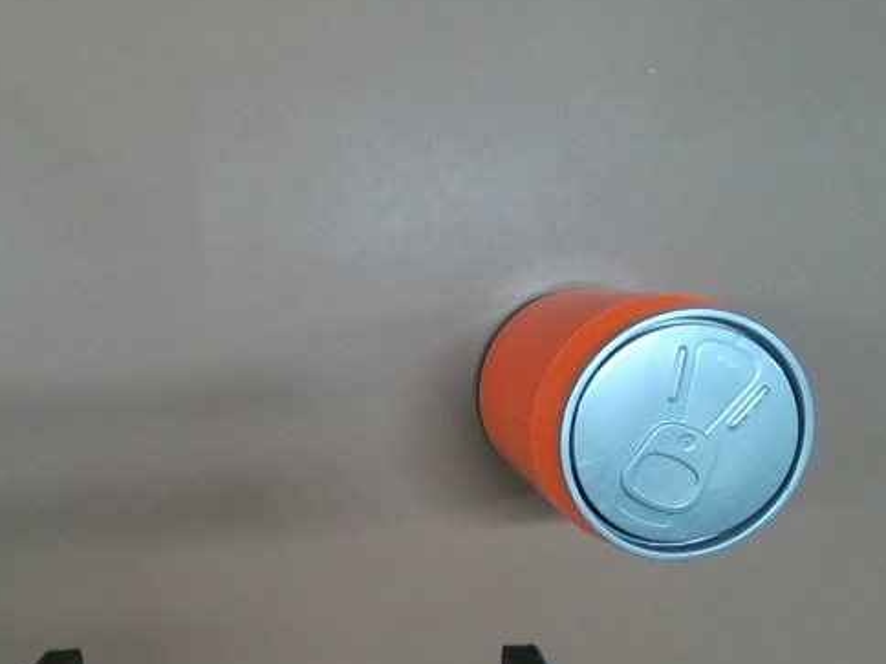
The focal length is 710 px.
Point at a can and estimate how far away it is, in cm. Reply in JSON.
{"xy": [652, 410], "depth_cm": 44.8}
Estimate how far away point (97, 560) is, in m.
0.678
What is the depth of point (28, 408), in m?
0.650
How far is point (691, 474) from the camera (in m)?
0.456
